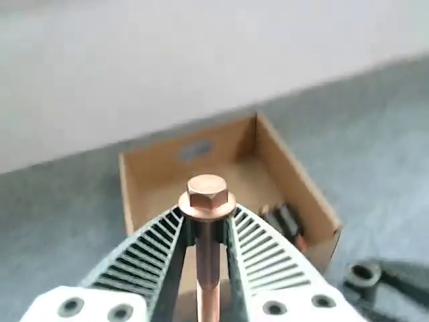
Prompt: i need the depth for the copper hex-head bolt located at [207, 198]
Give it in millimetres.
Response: 106

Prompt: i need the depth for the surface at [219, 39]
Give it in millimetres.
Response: 432

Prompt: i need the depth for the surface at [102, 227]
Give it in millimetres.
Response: 358

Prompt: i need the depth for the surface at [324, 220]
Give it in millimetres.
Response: 272

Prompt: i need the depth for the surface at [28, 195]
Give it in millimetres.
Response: 396

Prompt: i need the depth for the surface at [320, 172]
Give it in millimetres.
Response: 405

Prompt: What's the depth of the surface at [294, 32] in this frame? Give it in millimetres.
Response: 465

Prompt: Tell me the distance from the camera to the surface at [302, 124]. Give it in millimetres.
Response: 476

